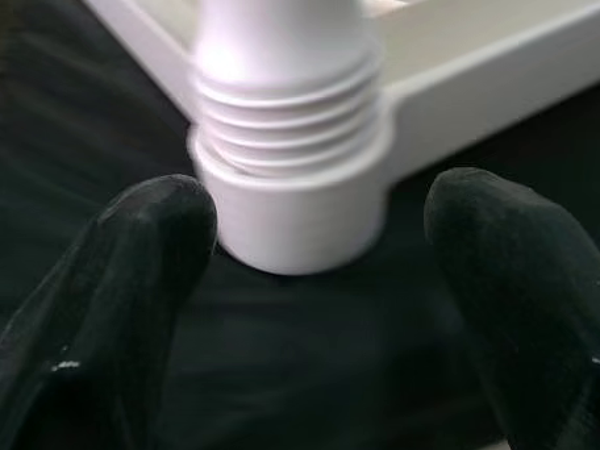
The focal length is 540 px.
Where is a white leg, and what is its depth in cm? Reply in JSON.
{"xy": [290, 141], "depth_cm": 11.7}
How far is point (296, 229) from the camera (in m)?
0.127
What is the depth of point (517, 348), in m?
0.071
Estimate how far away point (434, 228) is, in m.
0.096
